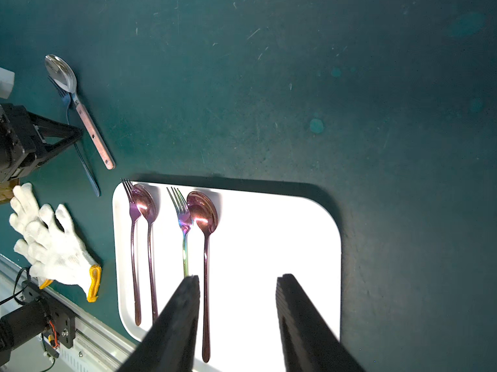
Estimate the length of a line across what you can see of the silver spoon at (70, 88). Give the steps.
Real size ≈ 18.2 cm
Edges: (49, 54), (109, 151)
Apparent size = sqrt((109 - 49)^2 + (151 - 54)^2) = 114 px
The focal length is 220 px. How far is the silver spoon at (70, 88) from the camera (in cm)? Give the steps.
Depth = focal length * real size / apparent size = 220 * 18.2 / 114 = 35.1 cm
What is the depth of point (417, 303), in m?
0.181
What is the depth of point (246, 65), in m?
0.234
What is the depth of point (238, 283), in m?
0.255
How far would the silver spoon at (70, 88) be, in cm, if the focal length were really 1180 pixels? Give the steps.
Depth = focal length * real size / apparent size = 1180 * 18.2 / 114 = 188.4 cm
